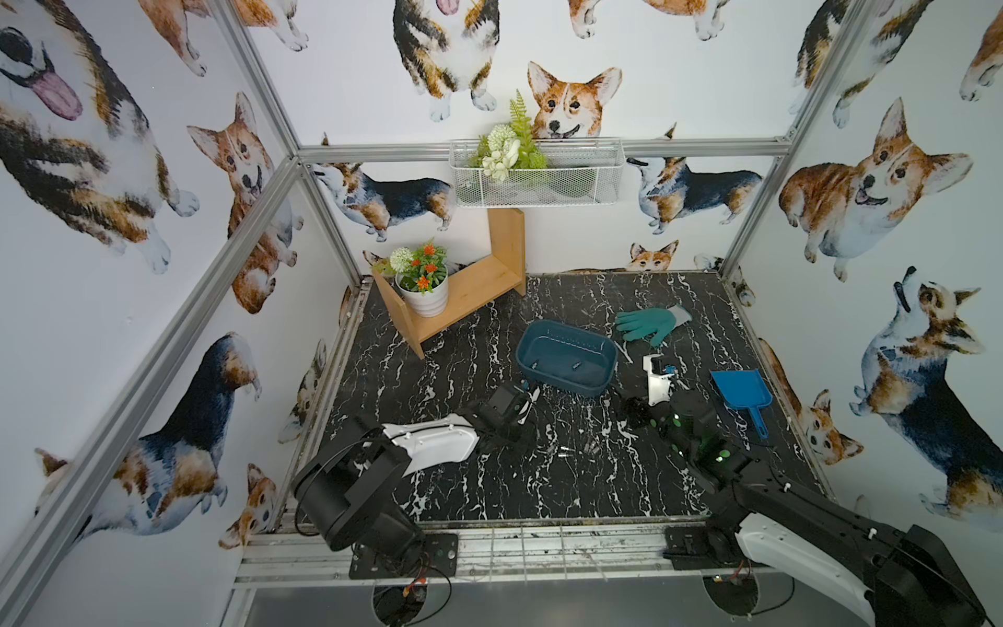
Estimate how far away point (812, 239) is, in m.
0.926
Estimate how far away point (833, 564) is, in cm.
52.1
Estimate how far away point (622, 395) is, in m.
0.739
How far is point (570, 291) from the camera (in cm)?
120.6
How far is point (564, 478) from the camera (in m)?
0.849
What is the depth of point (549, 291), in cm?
120.8
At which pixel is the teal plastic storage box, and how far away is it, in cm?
(569, 358), 105.3 cm
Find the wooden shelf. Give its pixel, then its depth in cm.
(473, 287), 113.8 cm
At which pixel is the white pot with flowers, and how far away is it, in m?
(421, 276), 0.941 m
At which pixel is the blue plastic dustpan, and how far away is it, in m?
(741, 389), 0.978 m
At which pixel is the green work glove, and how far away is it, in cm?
(636, 325), 109.8 cm
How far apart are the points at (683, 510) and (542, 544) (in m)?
0.300
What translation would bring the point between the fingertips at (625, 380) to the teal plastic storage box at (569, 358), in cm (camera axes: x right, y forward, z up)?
-9.6, 21.9, 1.8
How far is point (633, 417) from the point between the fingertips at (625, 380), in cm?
10.8
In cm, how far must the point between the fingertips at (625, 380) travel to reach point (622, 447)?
17.4
